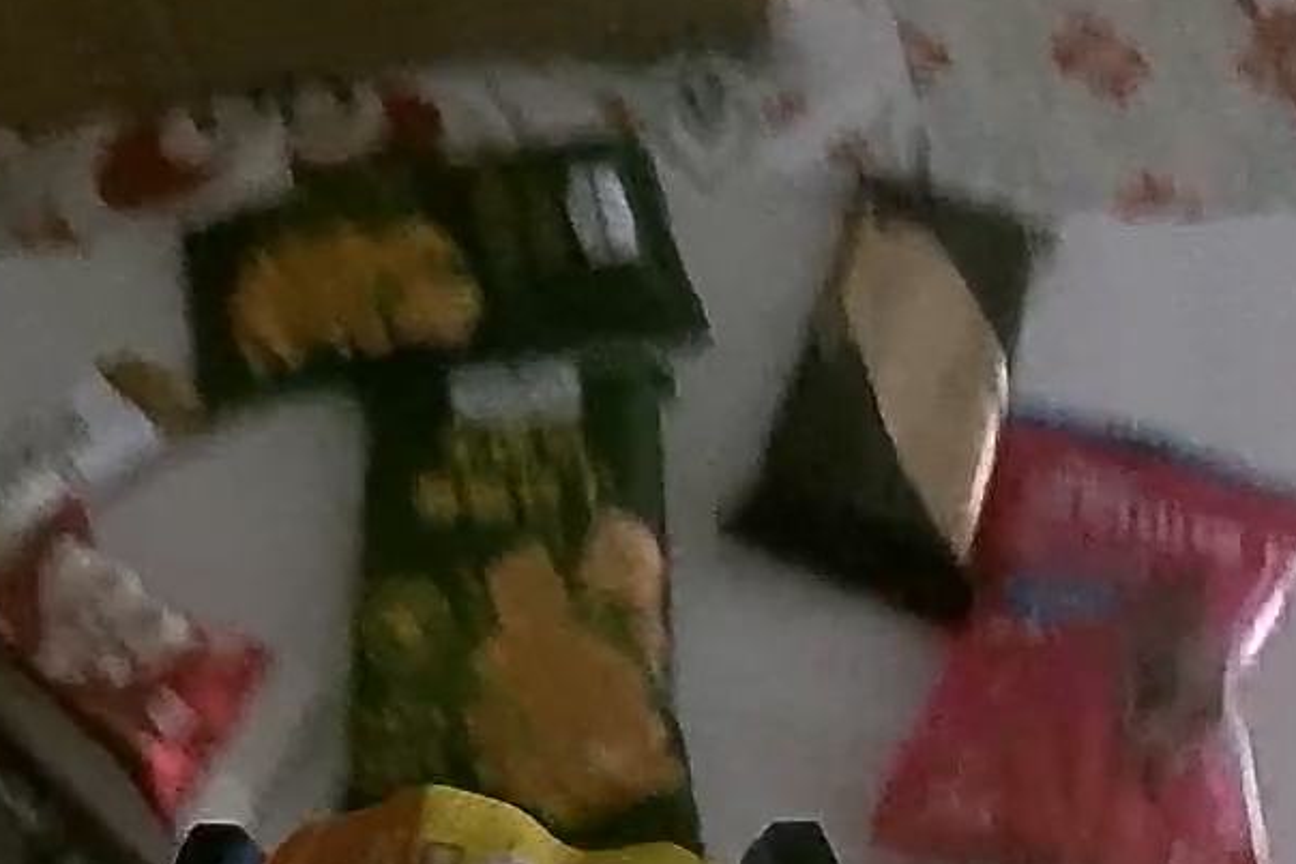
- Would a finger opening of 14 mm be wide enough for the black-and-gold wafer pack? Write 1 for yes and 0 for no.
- 0
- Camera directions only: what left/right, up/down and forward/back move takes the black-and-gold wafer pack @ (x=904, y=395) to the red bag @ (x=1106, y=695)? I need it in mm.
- right: 19 mm; down: 43 mm; back: 36 mm
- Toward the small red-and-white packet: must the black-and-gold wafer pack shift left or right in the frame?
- left
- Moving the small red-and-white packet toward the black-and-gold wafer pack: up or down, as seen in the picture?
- up
